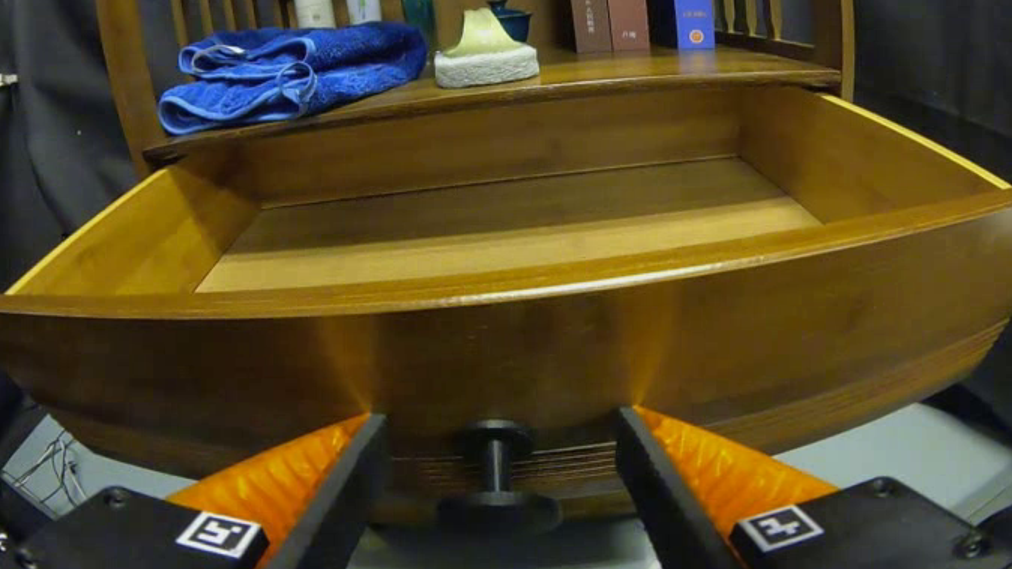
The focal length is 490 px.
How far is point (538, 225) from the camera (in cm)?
36.0
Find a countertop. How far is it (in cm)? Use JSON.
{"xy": [670, 71], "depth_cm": 30.5}
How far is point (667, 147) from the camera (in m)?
0.421
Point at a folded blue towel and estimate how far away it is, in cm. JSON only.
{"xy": [287, 71], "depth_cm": 30.5}
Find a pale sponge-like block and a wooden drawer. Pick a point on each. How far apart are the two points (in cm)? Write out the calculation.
Pale sponge-like block: pixel (485, 65), depth ≈ 30.6 cm
Wooden drawer: pixel (505, 349), depth ≈ 11.7 cm
Difference across the image ≈ 15.1 cm
Depth difference = 30.6 - 11.7 = 18.9 cm
Straight-line distance = √(difference across the image² + depth difference²) = √(15.1² + 18.9²) = 24.2 cm
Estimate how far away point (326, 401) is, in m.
0.126
